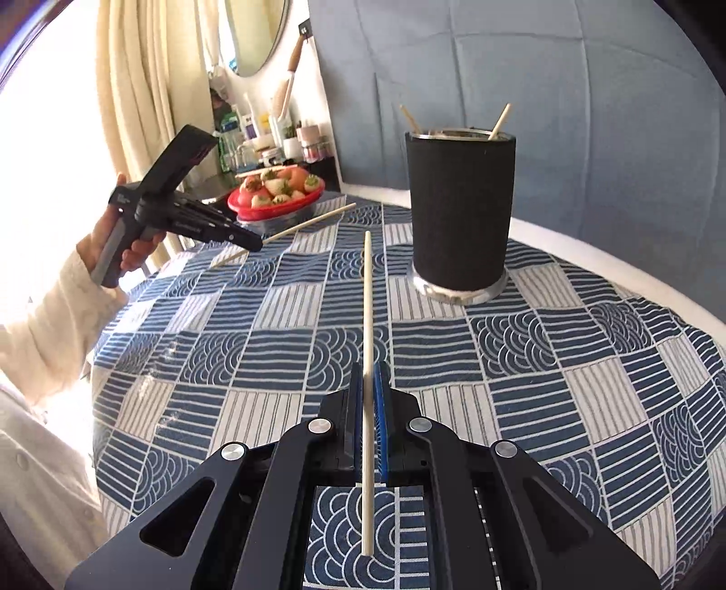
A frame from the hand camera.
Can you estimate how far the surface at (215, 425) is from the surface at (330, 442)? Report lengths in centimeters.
roughly 18.0 centimeters
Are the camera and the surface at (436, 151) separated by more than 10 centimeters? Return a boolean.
true
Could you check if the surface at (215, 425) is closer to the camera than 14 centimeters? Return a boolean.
false
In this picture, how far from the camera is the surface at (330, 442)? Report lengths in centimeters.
roughly 7.3 centimeters
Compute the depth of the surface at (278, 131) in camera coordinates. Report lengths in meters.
roughly 0.685 meters
